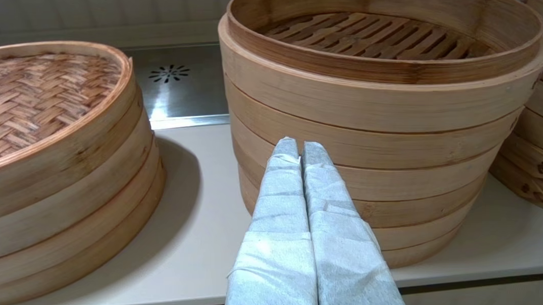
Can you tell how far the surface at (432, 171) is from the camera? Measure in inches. 9.3 in
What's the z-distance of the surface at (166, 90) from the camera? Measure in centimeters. 61.0 cm
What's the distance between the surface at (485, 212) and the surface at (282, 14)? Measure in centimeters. 31.7 cm
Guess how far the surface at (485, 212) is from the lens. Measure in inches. 14.2 in
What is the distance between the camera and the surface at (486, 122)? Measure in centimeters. 22.1 cm
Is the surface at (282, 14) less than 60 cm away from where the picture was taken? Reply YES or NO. YES
